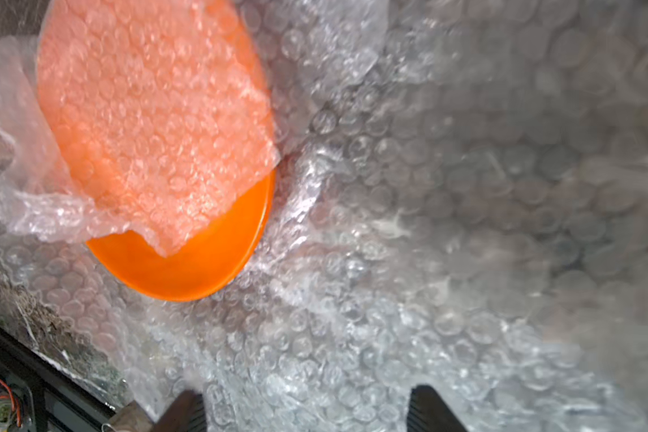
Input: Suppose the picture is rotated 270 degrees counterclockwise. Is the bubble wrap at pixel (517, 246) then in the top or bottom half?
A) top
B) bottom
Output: B
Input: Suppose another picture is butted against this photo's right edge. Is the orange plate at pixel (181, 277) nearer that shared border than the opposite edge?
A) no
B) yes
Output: A
